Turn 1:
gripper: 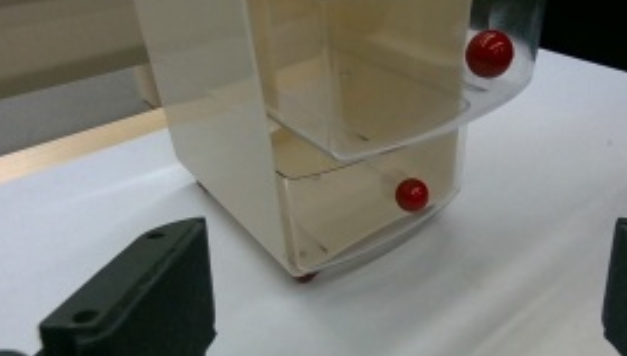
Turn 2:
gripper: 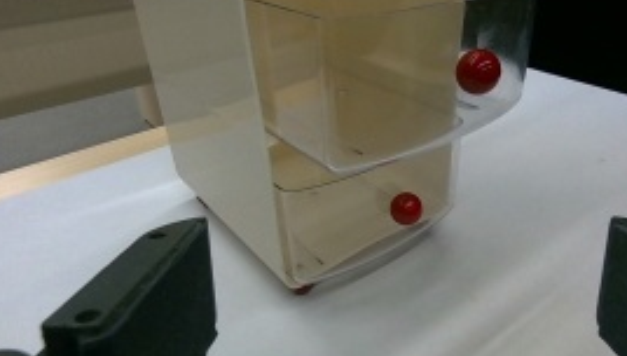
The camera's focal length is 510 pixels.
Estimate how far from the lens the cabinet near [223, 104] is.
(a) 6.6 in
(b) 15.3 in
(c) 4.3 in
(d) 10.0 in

(d)

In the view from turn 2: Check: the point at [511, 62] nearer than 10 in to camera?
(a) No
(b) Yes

(b)

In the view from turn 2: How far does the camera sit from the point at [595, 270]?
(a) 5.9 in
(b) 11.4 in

(b)

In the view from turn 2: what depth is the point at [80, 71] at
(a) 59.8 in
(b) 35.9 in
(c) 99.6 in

(a)

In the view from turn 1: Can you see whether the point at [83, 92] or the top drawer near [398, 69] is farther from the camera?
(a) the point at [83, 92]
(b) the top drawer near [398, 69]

(a)

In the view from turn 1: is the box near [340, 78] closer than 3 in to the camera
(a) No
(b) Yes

(a)

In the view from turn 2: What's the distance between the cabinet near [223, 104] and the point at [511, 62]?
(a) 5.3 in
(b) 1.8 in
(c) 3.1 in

(a)

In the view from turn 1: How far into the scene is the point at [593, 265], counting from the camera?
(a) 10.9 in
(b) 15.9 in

(a)

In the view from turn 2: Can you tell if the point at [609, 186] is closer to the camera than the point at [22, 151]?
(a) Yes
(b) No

(a)

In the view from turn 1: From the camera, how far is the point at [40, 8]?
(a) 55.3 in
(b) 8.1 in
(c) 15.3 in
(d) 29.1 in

(a)

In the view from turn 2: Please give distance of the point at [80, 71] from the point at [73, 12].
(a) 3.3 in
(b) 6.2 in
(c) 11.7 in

(b)

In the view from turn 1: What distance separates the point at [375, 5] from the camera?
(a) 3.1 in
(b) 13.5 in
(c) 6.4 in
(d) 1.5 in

(c)

